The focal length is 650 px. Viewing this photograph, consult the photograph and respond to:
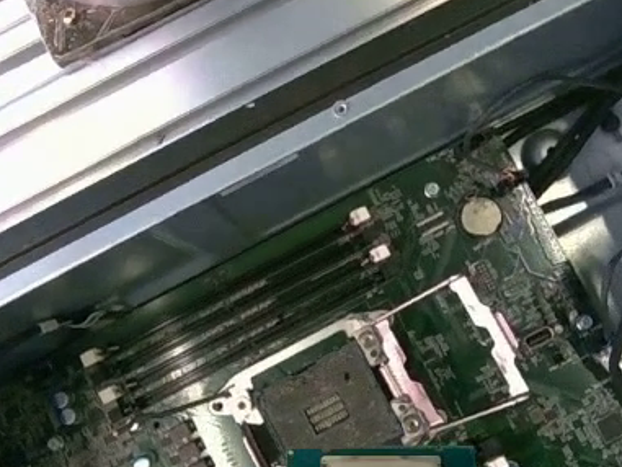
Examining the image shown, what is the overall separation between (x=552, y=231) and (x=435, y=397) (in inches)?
4.05

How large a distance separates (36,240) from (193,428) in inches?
6.52

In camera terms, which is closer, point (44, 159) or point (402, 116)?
point (402, 116)

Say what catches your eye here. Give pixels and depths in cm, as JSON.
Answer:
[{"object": "cpu cover", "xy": [453, 348], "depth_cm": 31.8}]

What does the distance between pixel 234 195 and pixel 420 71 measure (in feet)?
0.275

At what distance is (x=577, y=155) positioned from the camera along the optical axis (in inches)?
13.57

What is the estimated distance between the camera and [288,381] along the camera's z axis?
0.318 m

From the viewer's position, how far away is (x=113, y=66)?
0.375 meters

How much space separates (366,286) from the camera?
321mm

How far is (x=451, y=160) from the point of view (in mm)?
331

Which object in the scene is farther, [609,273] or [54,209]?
[609,273]

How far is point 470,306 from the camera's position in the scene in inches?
12.29

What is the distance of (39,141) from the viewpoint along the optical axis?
372 mm

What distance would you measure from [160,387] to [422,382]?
130mm

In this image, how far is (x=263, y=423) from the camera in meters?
0.317

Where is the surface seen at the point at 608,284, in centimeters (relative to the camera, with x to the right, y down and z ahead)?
(15.4, 2.7, 32.7)

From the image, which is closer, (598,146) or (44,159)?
(598,146)

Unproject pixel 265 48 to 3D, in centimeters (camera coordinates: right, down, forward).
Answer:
(-2.5, -10.3, 36.9)
